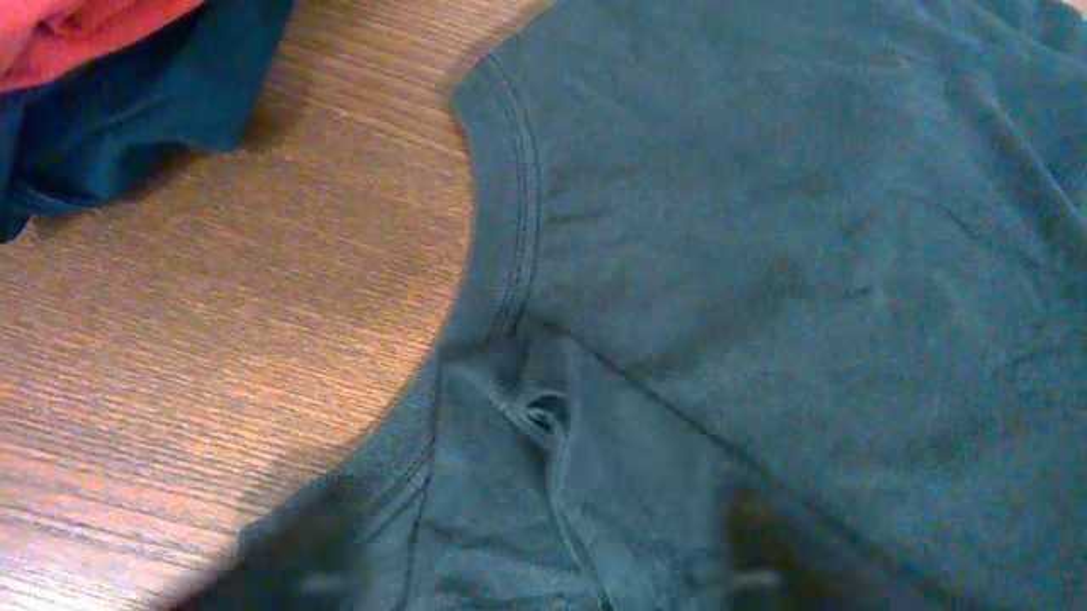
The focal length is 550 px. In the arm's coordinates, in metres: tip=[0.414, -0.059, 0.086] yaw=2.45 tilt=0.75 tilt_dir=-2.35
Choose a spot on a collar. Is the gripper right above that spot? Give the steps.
Collar: pixel (508, 221)
Spot straight below the gripper: (518, 486)
Offset right in the image ≈ -0.006 m
Offset up in the image ≈ 0.096 m
Image right, in the arm's axes = (cos(yaw), sin(yaw)) = (cos(2.45), sin(2.45)) = (-0.770, 0.638)
Image up, in the arm's axes = (-sin(yaw), cos(yaw)) = (-0.638, -0.770)
Move = offset right × image right + offset up × image up = -0.006 × (-0.770, 0.638) + 0.096 × (-0.638, -0.770) = (-0.057, -0.078) m
Target = tip + move = (0.414, -0.059) + (-0.057, -0.078) = (0.357, -0.137) m
Length of the move = √((-0.057)² + (-0.078)²) = 0.097 m
Lined up (within 0.02 m)? 0.097 ≥ 0.02, so no
